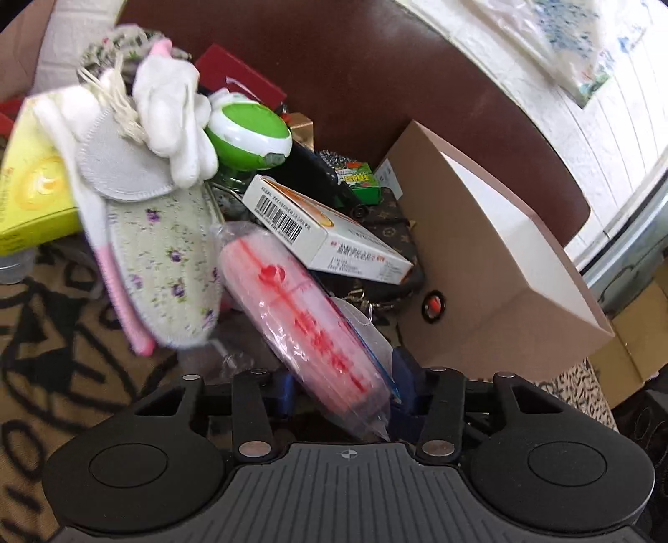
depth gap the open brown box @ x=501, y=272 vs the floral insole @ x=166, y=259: 5.3 cm
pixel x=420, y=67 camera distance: 29.2 cm
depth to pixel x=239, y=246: 13.7 cm
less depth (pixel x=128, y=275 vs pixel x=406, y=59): pixel x=128, y=275
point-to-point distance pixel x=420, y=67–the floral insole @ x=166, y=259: 33.6 cm
